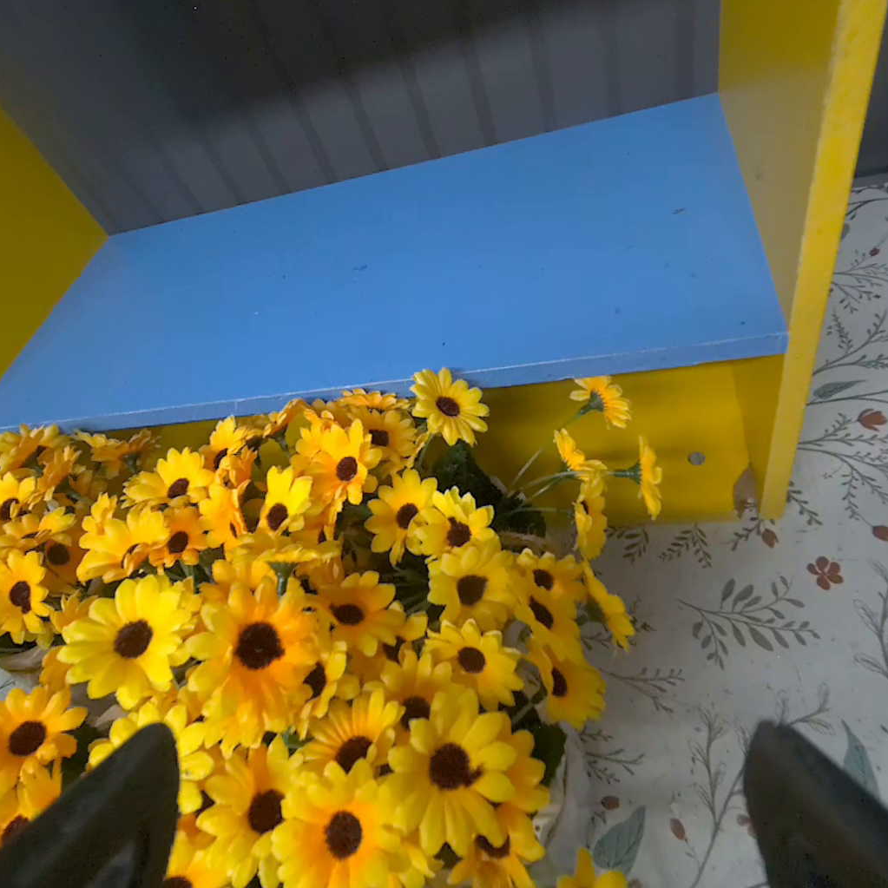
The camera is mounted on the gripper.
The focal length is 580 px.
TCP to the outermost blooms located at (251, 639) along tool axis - 0.067 m
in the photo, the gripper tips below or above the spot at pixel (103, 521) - below
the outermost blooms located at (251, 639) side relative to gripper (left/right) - left
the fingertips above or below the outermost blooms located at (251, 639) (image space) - below
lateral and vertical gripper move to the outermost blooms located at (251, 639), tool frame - left: 0.068 m and down: 0.044 m
